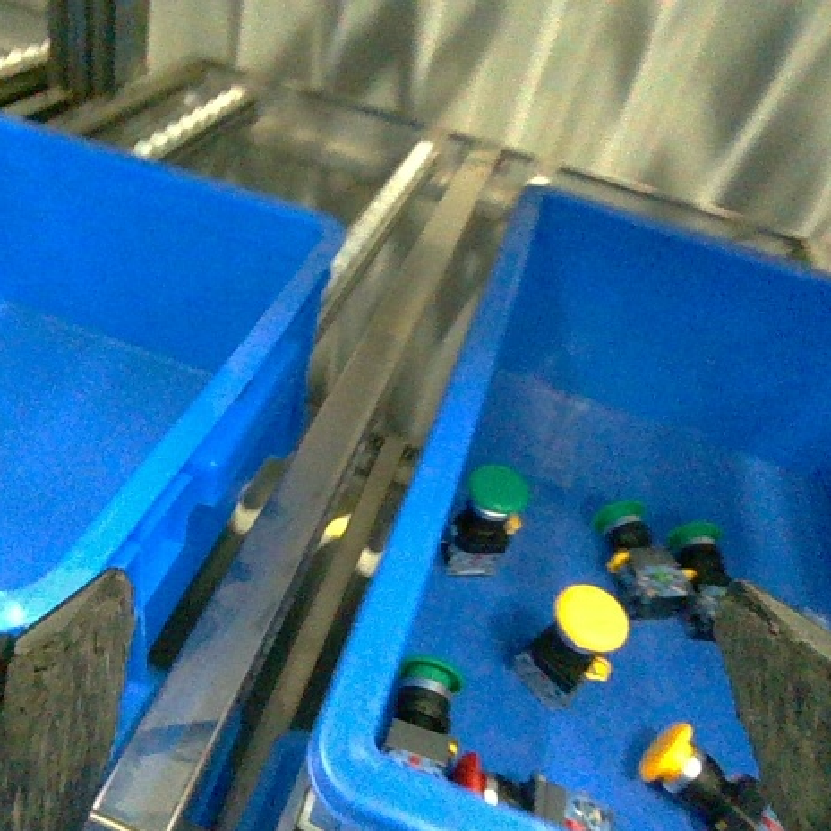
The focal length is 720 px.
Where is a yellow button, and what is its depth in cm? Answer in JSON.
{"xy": [588, 618], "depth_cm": 38.6}
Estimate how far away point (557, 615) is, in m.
0.389
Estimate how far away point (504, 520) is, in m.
0.461
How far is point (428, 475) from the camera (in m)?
0.306
